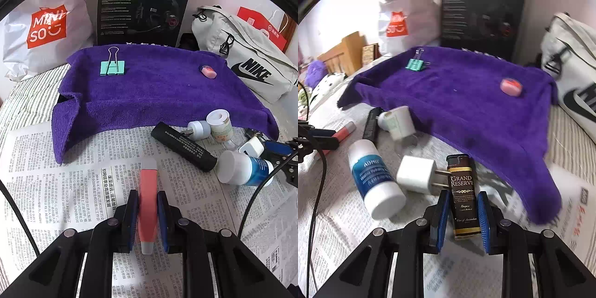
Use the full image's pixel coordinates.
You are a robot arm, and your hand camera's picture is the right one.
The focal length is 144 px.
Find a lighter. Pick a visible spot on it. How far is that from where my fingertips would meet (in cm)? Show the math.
Where the fingertips would meet: at (464, 197), depth ~ 12.9 cm
Lighter: at (464, 198), depth ~ 11.4 cm
Ahead = object depth - fingertip depth = 11.4 - 12.9 = -1.5 cm
Right of the fingertips ~ -0.1 cm
Down from the fingertips ~ -0.4 cm
Total distance = sqrt(ahead**2 + right**2 + down**2) = sqrt((-1.5)**2 + (-0.1)**2 + (-0.4)**2) = 1.6 cm
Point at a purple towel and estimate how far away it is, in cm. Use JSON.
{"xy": [465, 98], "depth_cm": 19.7}
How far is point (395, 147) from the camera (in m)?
0.153
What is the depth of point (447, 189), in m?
0.127
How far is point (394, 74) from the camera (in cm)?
24.5
